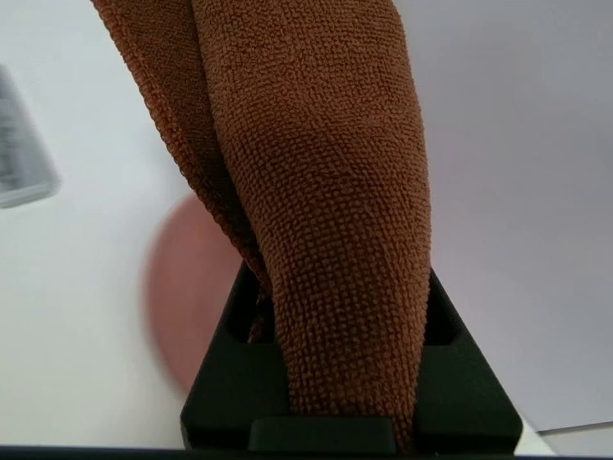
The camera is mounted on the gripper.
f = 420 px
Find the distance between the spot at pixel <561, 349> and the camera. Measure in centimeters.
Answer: 31.2cm
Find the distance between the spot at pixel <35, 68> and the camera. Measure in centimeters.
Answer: 32.6cm
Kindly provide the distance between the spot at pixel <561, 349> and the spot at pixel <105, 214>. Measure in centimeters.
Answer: 34.5cm
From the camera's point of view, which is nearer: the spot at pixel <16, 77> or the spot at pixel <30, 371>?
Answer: the spot at pixel <30, 371>
